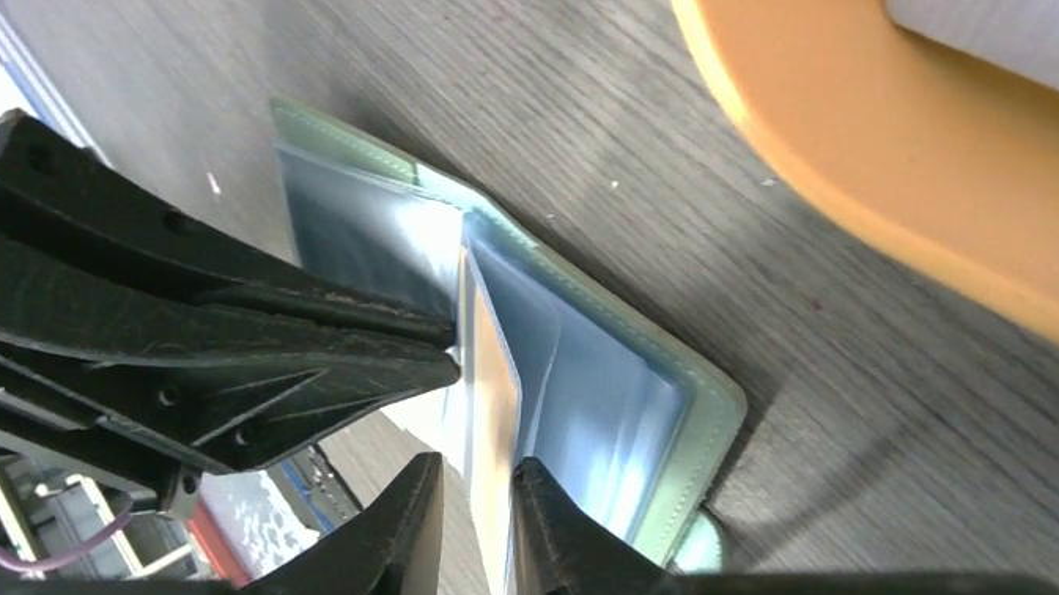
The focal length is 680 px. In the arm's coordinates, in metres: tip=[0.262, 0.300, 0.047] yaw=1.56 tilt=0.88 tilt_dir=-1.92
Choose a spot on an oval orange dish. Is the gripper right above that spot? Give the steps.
Oval orange dish: at (993, 180)
Going straight down, the gripper lands at: (571, 409)
Error right in the picture ≈ 0.070 m
Error up in the picture ≈ 0.081 m
Picture right, in the arm's axes = (cos(yaw), sin(yaw)) = (cos(1.56), sin(1.56)) = (0.011, 1.000)
Picture up, in the arm's axes = (-sin(yaw), cos(yaw)) = (-1.000, 0.011)
Move = error right × picture right + error up × picture up = 0.070 × (0.011, 1.000) + 0.081 × (-1.000, 0.011) = (-0.080, 0.071) m
Target = tip + move = (0.262, 0.300) + (-0.080, 0.071) = (0.182, 0.371) m
Length of the move = √((-0.080)² + 0.071²) = 0.107 m
Lined up (within 0.02 m)? 0.107 ≥ 0.02, so no
